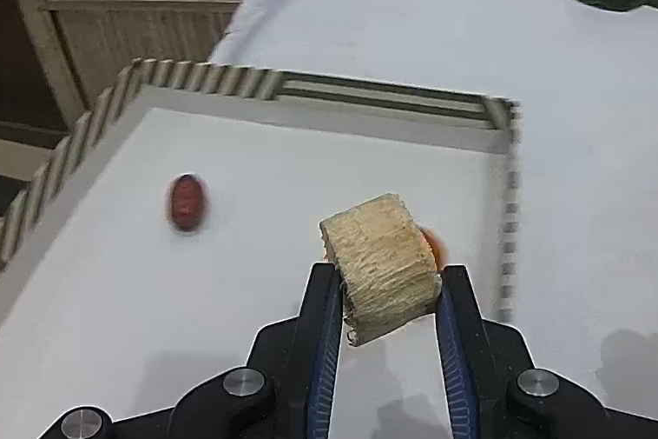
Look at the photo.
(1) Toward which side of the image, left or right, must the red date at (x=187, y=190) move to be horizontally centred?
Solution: right
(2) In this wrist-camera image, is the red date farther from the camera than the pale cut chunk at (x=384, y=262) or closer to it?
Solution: farther
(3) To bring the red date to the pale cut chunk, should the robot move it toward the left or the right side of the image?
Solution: right
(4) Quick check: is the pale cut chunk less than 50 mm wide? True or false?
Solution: true
